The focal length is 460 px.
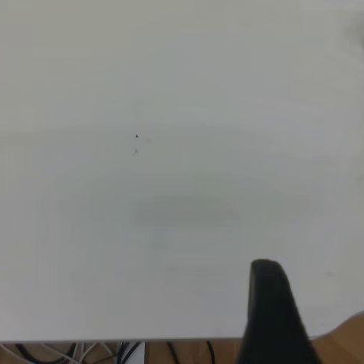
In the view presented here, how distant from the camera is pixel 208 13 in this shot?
646mm

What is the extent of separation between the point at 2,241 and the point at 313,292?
33.6cm

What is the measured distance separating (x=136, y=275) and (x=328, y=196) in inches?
8.97

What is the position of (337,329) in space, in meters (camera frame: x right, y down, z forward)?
(0.152, 0.145, 0.458)

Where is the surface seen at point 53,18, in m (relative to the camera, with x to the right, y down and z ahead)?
(-0.179, -0.228, 0.655)

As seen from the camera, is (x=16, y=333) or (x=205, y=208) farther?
(x=205, y=208)

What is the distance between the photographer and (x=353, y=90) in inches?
22.72

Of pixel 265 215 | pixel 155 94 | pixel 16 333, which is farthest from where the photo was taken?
pixel 155 94

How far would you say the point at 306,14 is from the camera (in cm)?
63.6

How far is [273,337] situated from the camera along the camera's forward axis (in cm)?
8.8

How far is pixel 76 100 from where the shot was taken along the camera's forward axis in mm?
592

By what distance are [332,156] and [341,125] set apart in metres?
0.045

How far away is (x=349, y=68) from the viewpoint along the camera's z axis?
0.592 m

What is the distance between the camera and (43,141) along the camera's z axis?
567 mm

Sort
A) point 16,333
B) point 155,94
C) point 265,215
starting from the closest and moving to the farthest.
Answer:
point 16,333 → point 265,215 → point 155,94

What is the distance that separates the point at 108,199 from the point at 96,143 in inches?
3.05

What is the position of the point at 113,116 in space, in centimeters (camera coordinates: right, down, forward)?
(-8.5, -8.2, 57.9)

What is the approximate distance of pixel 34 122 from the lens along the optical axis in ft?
1.904

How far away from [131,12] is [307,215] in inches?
14.66

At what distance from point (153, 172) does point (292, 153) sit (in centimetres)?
16.4

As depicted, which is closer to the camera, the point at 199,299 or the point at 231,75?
the point at 199,299

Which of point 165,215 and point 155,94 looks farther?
point 155,94

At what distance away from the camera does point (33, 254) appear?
1.655 ft
